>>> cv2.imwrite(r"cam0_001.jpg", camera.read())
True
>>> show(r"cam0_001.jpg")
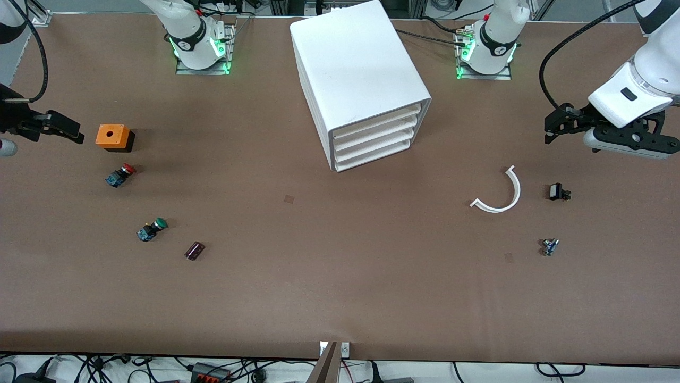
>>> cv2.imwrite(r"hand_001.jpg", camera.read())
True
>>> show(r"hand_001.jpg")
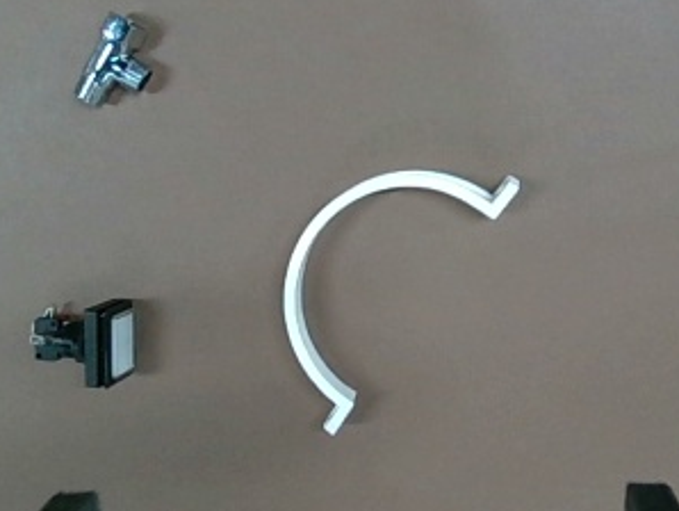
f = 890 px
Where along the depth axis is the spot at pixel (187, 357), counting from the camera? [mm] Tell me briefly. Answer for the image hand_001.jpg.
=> Roughly 596 mm from the viewpoint.
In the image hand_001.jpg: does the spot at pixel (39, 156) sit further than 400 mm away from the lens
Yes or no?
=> Yes
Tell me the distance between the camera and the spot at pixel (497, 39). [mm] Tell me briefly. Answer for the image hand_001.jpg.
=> 536 mm, roughly.
